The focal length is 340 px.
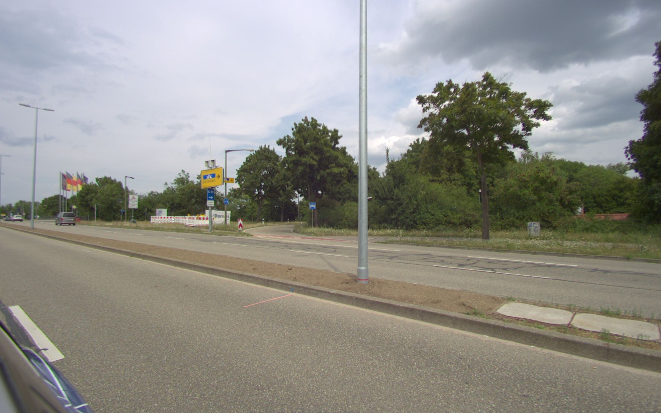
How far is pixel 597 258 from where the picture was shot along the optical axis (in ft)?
42.7

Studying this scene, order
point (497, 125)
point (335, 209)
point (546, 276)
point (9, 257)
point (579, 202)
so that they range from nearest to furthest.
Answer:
point (546, 276), point (9, 257), point (497, 125), point (579, 202), point (335, 209)

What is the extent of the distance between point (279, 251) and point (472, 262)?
7.13 m

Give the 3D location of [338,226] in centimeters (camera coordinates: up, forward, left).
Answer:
(-220, 3702, -146)

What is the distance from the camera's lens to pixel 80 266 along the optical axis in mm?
9607

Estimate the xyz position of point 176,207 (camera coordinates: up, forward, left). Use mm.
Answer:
(-323, 74464, 32304)

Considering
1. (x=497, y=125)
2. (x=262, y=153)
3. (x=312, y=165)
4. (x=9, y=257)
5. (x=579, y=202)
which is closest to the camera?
(x=9, y=257)

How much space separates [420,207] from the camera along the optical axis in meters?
27.1

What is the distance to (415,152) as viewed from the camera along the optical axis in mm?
47931

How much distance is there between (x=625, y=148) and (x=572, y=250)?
11364mm

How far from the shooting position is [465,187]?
4763 cm

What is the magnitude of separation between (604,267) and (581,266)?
659mm

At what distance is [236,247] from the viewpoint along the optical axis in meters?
15.4

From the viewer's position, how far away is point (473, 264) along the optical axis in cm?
1001

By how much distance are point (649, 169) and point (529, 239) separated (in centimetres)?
800

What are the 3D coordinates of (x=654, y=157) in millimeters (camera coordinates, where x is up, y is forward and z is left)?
(2480, 18262, -17485)

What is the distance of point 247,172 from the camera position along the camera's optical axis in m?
62.8

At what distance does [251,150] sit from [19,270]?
26.6 metres

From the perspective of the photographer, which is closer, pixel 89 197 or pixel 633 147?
pixel 633 147

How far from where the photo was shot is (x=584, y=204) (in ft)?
73.0

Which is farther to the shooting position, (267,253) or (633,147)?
(633,147)

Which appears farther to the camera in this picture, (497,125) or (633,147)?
(633,147)

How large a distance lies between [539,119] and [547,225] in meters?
9.41
